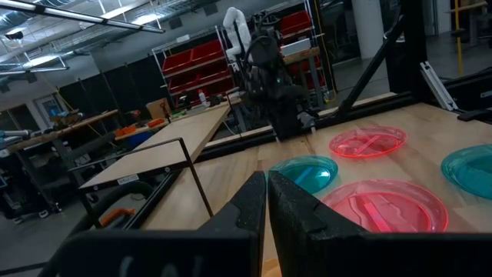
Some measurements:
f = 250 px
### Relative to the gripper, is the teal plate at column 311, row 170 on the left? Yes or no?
No.

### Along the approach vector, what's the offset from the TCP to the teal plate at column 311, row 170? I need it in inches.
14.5 in.

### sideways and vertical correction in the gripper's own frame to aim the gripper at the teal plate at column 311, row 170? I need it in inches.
4.8 in right, 7.0 in down.

